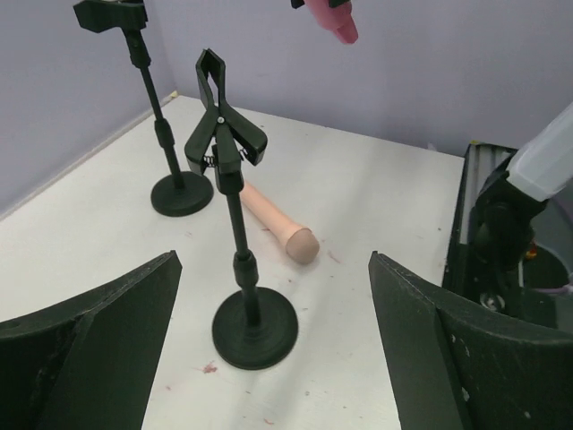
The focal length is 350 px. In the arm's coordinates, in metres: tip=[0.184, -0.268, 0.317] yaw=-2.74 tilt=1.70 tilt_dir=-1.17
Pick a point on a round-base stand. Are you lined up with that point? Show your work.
Round-base stand: pixel (247, 347)
Going straight down, the gripper lands: below the image
Error right in the image ≈ -0.051 m
Error up in the image ≈ 0.108 m
Image right, in the arm's axes = (cos(yaw), sin(yaw)) = (cos(-2.74), sin(-2.74)) = (-0.920, -0.391)
Image up, in the arm's axes = (-sin(yaw), cos(yaw)) = (0.391, -0.920)
Move = error right × image right + error up × image up = -0.051 × (-0.920, -0.391) + 0.108 × (0.391, -0.920) = (0.089, -0.079) m
Goal = tip + move = (0.184, -0.268) + (0.089, -0.079) = (0.273, -0.347) m
Distance to move = √(0.089² + (-0.079)²) = 0.119 m
Lined up (within 0.02 m)? 0.119 ≥ 0.02, so no
